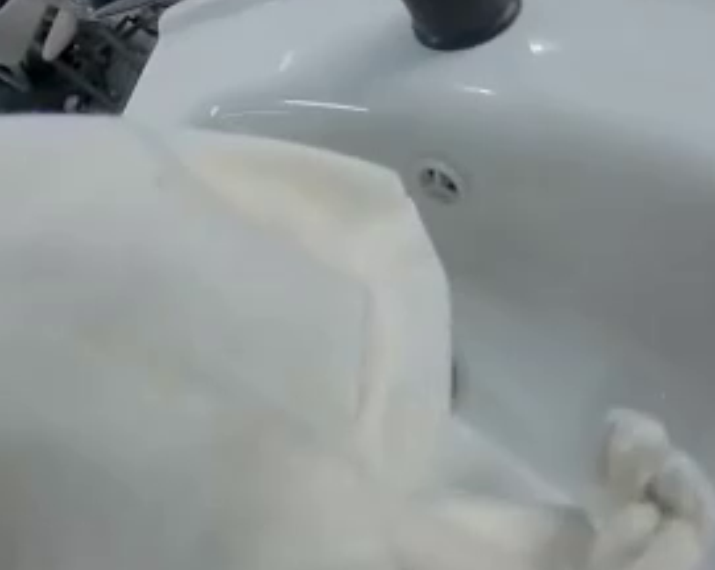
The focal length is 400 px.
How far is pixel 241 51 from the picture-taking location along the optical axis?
0.254 meters

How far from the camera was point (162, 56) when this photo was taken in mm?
325

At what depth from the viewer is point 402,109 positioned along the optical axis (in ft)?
0.605

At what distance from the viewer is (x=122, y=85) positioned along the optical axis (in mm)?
1696

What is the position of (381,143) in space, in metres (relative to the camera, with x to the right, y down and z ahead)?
(0.012, -0.065, 0.196)

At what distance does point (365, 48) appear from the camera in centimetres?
19.5

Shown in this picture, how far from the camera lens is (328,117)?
0.207m

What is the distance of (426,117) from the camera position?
0.591 ft

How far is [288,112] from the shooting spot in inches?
8.64

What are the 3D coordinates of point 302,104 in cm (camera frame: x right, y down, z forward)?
(-2.5, -9.6, 21.4)

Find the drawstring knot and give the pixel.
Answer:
[626,513]
